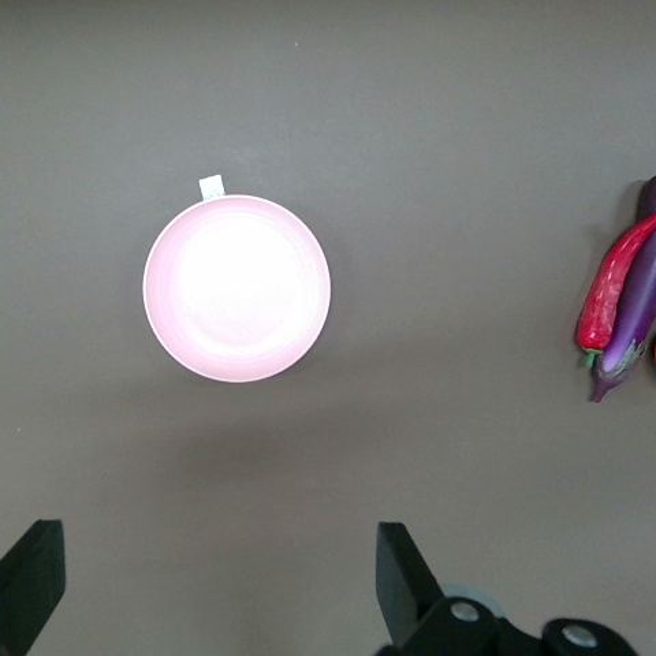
**Question:** whats the distance to the pink plate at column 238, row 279 from the gripper fingers
A) 0.433 metres
B) 0.906 metres
**Answer:** A

